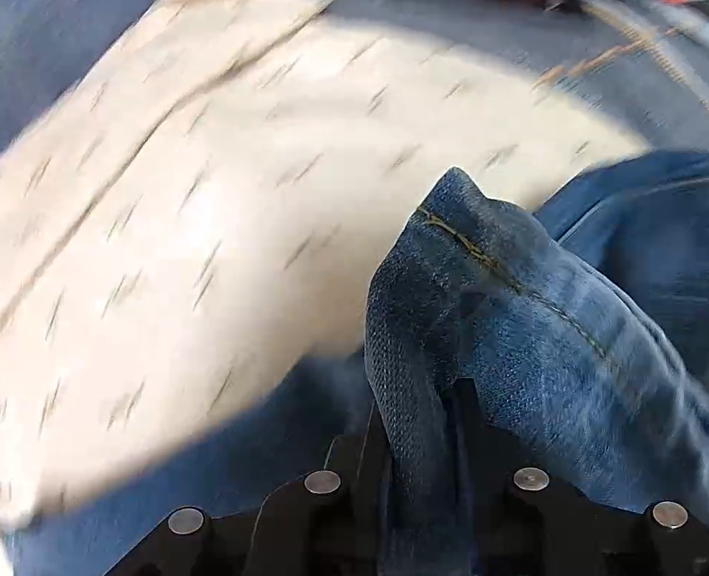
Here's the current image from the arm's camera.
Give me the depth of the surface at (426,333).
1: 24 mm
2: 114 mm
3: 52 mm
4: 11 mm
2
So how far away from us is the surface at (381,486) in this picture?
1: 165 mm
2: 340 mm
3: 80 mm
3
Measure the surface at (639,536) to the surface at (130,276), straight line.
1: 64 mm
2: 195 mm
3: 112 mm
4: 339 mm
2
